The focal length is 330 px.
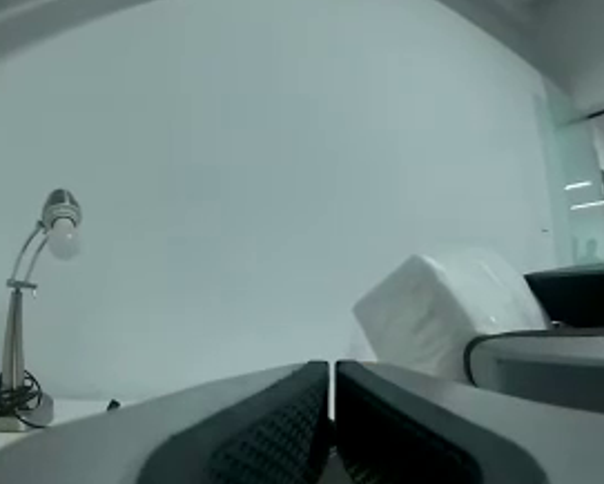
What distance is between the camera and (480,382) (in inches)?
4.60

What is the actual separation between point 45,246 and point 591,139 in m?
3.104

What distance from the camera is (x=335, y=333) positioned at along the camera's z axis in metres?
0.933

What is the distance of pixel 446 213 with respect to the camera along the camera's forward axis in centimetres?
116.6

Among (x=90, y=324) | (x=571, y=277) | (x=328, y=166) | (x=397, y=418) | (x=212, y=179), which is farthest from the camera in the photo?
(x=328, y=166)

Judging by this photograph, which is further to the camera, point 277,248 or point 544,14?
point 544,14

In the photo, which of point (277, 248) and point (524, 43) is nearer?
point (277, 248)

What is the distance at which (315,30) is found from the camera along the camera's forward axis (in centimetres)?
99.3

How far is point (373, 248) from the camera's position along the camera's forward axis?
3.308ft

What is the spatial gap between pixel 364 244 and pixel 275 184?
32.4 cm

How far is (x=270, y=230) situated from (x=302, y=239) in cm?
9.1

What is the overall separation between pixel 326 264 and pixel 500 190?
0.949 meters

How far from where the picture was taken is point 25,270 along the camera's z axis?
0.632 metres

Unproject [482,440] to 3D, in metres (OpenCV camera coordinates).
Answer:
(0.035, 0.041, 0.058)

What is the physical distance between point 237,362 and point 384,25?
4.205ft

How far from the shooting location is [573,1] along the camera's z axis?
1787 mm

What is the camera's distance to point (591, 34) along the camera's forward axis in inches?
68.63

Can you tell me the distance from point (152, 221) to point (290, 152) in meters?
0.410

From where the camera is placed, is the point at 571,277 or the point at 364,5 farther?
the point at 364,5

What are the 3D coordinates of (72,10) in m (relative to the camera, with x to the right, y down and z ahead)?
(-0.626, -0.591, 0.681)

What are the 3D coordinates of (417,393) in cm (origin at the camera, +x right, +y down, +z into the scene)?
(2.9, 3.9, 8.1)

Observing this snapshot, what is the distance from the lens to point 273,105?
908 mm

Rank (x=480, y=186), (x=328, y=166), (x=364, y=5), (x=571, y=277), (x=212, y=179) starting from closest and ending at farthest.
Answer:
(x=571, y=277) → (x=212, y=179) → (x=328, y=166) → (x=364, y=5) → (x=480, y=186)
